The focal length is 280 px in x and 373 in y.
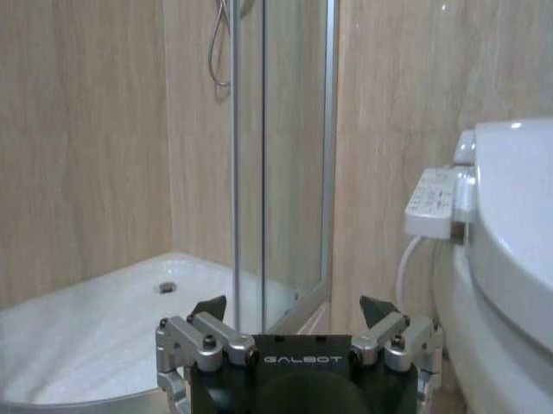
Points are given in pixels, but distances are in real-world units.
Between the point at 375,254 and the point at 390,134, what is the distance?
0.301 m

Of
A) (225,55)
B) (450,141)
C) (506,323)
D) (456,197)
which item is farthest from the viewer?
(225,55)

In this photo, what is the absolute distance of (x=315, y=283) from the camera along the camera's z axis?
39.62 inches

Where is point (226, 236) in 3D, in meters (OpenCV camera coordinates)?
(-0.231, 0.084, 1.221)

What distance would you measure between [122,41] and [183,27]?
0.261 meters

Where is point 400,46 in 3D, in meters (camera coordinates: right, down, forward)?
(0.368, -0.378, 0.848)

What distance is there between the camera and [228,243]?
1.218 meters

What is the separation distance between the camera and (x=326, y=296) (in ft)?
3.417

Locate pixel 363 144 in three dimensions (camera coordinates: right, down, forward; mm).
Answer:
(280, -168, 934)

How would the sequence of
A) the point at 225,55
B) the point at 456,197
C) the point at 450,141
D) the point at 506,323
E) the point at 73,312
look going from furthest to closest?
1. the point at 225,55
2. the point at 73,312
3. the point at 450,141
4. the point at 456,197
5. the point at 506,323

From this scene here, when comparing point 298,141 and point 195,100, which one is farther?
point 195,100

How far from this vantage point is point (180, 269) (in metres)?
1.313

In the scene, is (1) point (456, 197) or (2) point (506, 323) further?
(1) point (456, 197)

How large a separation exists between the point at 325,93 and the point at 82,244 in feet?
3.357

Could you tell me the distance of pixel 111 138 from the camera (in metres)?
1.147

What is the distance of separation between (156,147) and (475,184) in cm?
128.4

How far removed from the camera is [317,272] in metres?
1.007

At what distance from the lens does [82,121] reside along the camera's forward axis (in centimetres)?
105.2

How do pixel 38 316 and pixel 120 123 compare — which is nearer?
pixel 38 316

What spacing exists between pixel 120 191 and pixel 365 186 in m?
1.009

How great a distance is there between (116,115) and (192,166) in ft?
1.123

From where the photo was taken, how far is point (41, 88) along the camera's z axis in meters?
0.936

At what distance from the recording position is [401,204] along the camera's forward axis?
2.930ft
